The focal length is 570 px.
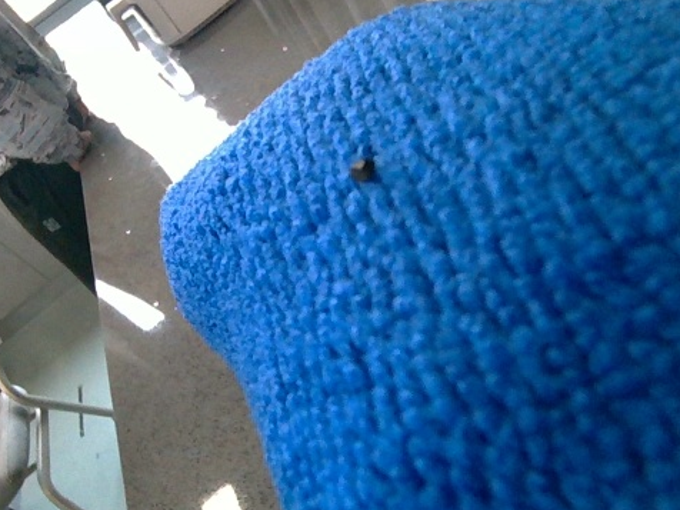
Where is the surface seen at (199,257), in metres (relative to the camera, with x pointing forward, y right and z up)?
(0.086, -0.021, 0.000)

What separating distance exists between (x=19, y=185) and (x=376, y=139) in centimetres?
126.9

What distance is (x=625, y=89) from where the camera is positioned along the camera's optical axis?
61mm

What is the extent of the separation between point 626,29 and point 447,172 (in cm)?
2.8

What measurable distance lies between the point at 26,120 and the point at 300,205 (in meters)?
1.163

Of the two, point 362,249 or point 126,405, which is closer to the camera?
point 362,249

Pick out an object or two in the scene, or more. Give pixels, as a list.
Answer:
- towel (522, 299)

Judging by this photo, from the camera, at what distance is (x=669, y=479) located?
4.9cm

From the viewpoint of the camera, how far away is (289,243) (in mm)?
73

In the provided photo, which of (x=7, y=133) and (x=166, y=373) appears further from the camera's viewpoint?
(x=7, y=133)

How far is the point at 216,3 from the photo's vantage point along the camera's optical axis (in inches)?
53.08

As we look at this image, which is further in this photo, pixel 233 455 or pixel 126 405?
pixel 126 405

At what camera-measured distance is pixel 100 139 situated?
1.233 meters

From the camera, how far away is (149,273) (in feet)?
2.461

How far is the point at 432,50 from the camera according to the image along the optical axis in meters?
0.077

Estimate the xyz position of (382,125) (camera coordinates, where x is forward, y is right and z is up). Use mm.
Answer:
(73, 5, 17)

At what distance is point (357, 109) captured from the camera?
2.98 inches

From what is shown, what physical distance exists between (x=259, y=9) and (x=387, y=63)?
52.87 inches
